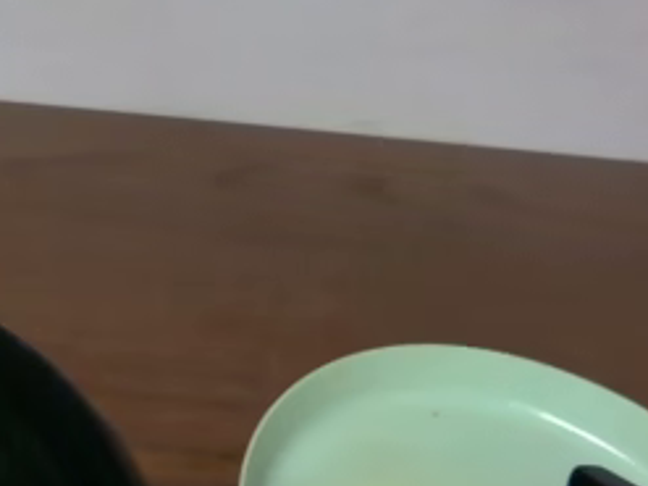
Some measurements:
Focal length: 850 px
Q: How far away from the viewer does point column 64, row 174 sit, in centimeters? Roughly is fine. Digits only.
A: 51
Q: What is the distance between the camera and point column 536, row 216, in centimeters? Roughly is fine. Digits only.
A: 57
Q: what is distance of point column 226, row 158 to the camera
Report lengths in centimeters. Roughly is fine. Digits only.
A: 57
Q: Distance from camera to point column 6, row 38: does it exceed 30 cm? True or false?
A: true
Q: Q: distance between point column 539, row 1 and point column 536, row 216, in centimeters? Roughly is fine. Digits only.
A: 15
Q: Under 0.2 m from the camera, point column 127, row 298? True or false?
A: false
